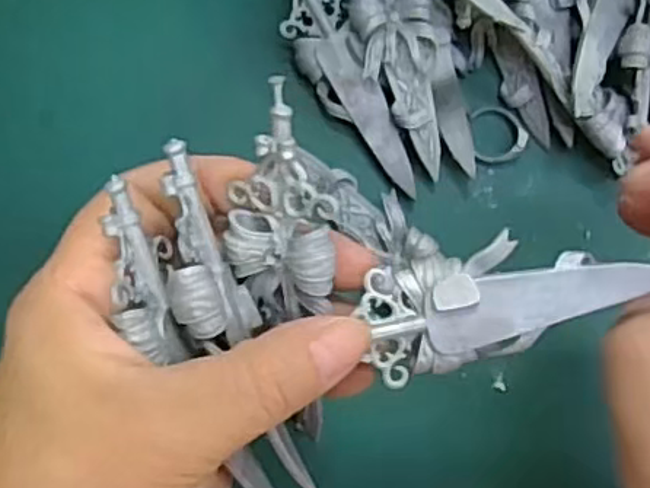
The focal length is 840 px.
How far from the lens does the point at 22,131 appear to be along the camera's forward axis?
1.054 ft

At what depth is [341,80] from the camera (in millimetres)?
323

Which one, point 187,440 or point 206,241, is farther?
point 206,241

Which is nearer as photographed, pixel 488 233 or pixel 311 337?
pixel 311 337

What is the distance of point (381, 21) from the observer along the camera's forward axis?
0.315 metres

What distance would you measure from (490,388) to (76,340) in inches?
6.86

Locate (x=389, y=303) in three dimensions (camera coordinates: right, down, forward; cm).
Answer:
(1.7, 1.5, 21.7)

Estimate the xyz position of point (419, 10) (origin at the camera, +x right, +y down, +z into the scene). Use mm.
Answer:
(35, -87, 316)

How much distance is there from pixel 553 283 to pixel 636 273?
2.2cm

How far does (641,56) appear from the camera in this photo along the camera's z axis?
12.43 inches

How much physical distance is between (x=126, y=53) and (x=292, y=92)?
0.206 feet

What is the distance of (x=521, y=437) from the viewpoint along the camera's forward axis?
31.8 centimetres

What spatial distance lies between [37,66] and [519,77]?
7.20 inches

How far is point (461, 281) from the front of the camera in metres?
0.211

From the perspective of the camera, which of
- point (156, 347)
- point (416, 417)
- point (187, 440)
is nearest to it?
point (187, 440)

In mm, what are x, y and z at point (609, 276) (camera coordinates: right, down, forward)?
(74, 8, 213)

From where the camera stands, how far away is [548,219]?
13.13 inches

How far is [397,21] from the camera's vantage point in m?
0.316

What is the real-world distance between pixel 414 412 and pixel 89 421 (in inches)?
6.24

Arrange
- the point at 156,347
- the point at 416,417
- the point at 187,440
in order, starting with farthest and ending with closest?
the point at 416,417
the point at 156,347
the point at 187,440

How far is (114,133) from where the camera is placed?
32.3cm

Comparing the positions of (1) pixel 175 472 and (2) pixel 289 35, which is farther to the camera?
(2) pixel 289 35

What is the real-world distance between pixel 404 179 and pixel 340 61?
0.050 m
